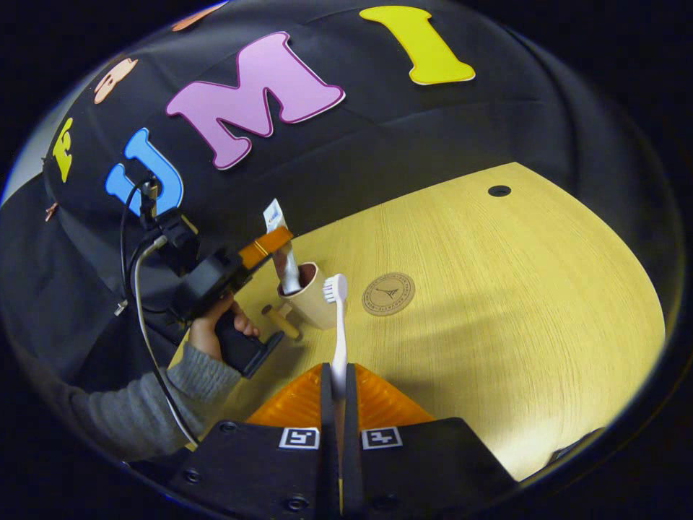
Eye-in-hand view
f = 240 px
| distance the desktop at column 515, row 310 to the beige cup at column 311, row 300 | 27 cm |
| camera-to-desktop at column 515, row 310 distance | 22 cm |
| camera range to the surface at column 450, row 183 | 53 cm |
